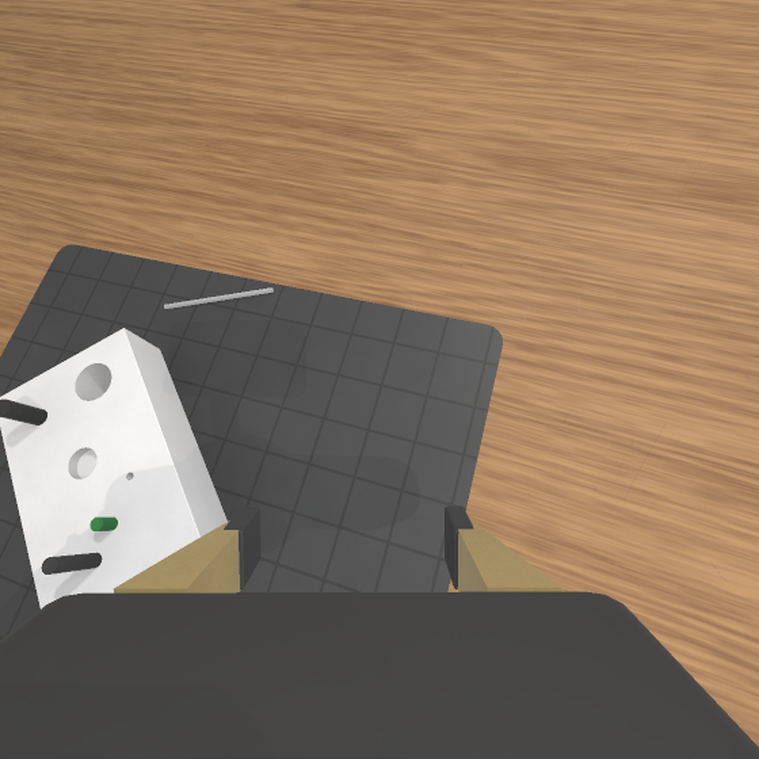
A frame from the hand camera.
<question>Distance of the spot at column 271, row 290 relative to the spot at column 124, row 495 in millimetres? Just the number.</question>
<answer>151</answer>
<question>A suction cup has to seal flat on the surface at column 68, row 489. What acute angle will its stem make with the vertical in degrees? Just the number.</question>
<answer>0</answer>
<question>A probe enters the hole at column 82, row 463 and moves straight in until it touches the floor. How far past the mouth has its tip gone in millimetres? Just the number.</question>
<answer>6</answer>
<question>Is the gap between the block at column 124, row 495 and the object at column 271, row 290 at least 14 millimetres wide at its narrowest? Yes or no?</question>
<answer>Yes.</answer>
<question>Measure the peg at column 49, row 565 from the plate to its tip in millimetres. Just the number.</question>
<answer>27</answer>
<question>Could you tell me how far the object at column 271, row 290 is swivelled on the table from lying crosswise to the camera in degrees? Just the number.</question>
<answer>5</answer>
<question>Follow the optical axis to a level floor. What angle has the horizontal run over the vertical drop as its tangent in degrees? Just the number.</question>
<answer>20</answer>
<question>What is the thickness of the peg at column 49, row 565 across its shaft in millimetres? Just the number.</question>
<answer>7</answer>
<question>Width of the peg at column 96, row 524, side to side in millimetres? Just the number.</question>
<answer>7</answer>
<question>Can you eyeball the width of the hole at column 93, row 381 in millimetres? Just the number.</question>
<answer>23</answer>
